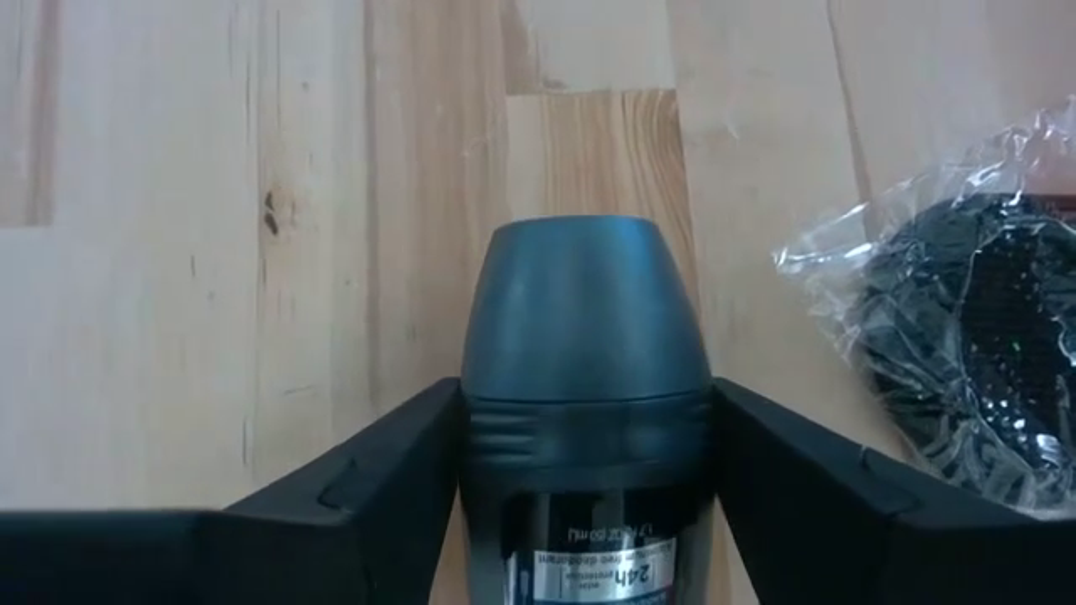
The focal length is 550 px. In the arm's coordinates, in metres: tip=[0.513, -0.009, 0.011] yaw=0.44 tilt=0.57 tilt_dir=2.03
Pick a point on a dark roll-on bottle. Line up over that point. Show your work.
Dark roll-on bottle: at (589, 392)
Where the gripper would land: (591, 402)
Gap right in the image ≈ -0.003 m
Gap up in the image ≈ 0.000 m
Image right, in the arm's axes = (cos(yaw), sin(yaw)) = (cos(0.44), sin(0.44)) = (0.905, 0.426)
Image up, in the arm's axes = (-sin(yaw), cos(yaw)) = (-0.426, 0.905)
Move = gap right × image right + gap up × image up = -0.003 × (0.905, 0.426) + 0.000 × (-0.426, 0.905) = (-0.003, -0.001) m
Target = tip + move = (0.513, -0.009) + (-0.003, -0.001) = (0.510, -0.010) m
Length of the move = √((-0.003)² + (-0.001)²) = 0.003 m
Already lined up (within 0.02 m)? 0.003 < 0.02, so yes
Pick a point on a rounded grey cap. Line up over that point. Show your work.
Rounded grey cap: at (584, 335)
Where the gripper would land: (591, 402)
Gap right in the image ≈ -0.003 m
Gap up in the image ≈ 0.009 m
Image right, in the arm's axes = (cos(yaw), sin(yaw)) = (cos(0.44), sin(0.44)) = (0.905, 0.426)
Image up, in the arm's axes = (-sin(yaw), cos(yaw)) = (-0.426, 0.905)
Move = gap right × image right + gap up × image up = -0.003 × (0.905, 0.426) + 0.009 × (-0.426, 0.905) = (-0.007, 0.007) m
Target = tip + move = (0.513, -0.009) + (-0.007, 0.007) = (0.506, -0.002) m
Length of the move = √((-0.007)² + 0.007²) = 0.010 m
Already lined up (within 0.02 m)? 0.010 < 0.02, so yes
